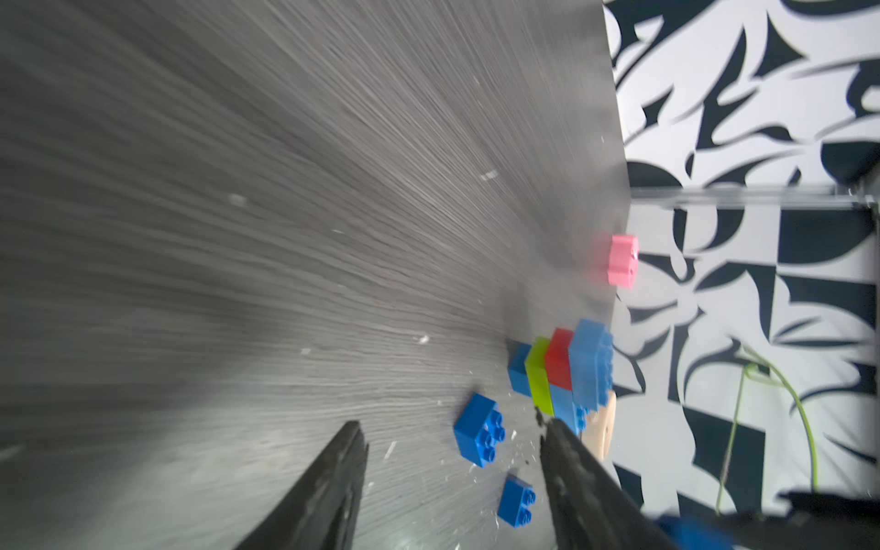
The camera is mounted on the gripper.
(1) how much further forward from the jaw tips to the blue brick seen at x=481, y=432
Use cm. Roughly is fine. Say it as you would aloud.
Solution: Eight centimetres.
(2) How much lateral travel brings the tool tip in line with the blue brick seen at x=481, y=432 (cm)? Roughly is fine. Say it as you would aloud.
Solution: Right by two centimetres.
